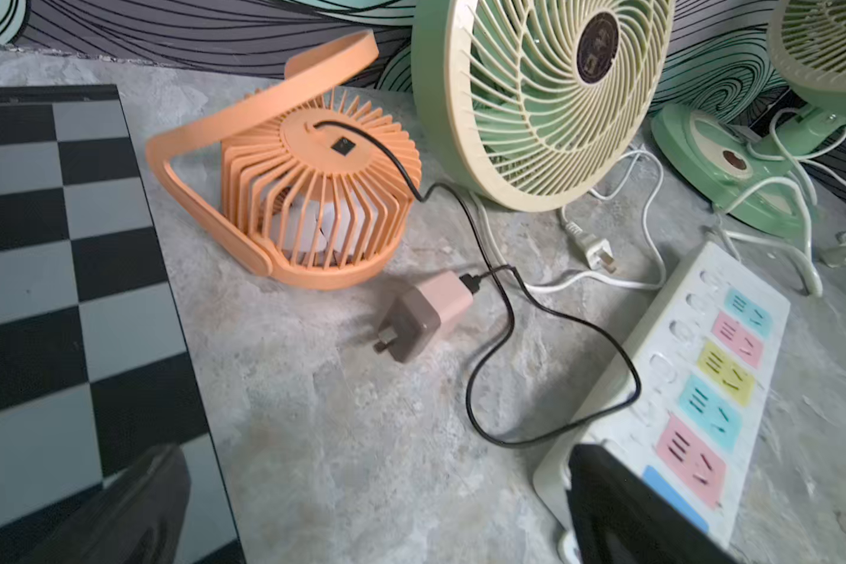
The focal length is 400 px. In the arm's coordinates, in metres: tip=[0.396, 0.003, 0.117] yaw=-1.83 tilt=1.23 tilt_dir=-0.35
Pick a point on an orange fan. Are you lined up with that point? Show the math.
Orange fan: at (310, 221)
Where the gripper would land if lowered straight down: (317, 541)
Error right in the picture ~ -0.023 m
Error up in the picture ~ 0.131 m
Picture right, in the arm's axes = (cos(yaw), sin(yaw)) = (cos(-1.83), sin(-1.83)) = (-0.256, -0.967)
Picture up, in the arm's axes = (-sin(yaw), cos(yaw)) = (0.967, -0.256)
Move = error right * picture right + error up * picture up = -0.023 * (-0.256, -0.967) + 0.131 * (0.967, -0.256) = (0.133, -0.011) m
Target = tip + move = (0.396, 0.003) + (0.133, -0.011) = (0.529, -0.008) m
Distance to move = sqrt(0.133**2 + (-0.011)**2) = 0.133 m
Lined up (within 0.02 m)? 0.133 >= 0.02, so no
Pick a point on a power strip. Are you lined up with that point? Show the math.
Power strip: at (704, 342)
Where the gripper would land if lowered straight down: (317, 541)
Error right in the picture ~ 0.253 m
Error up in the picture ~ 0.108 m
Picture right, in the arm's axes = (cos(yaw), sin(yaw)) = (cos(-1.83), sin(-1.83)) = (-0.256, -0.967)
Picture up, in the arm's axes = (-sin(yaw), cos(yaw)) = (0.967, -0.256)
Move = error right * picture right + error up * picture up = 0.253 * (-0.256, -0.967) + 0.108 * (0.967, -0.256) = (0.040, -0.272) m
Target = tip + move = (0.396, 0.003) + (0.040, -0.272) = (0.436, -0.269) m
Distance to move = sqrt(0.040**2 + (-0.272)**2) = 0.275 m
Lined up (within 0.02 m)? 0.275 >= 0.02, so no
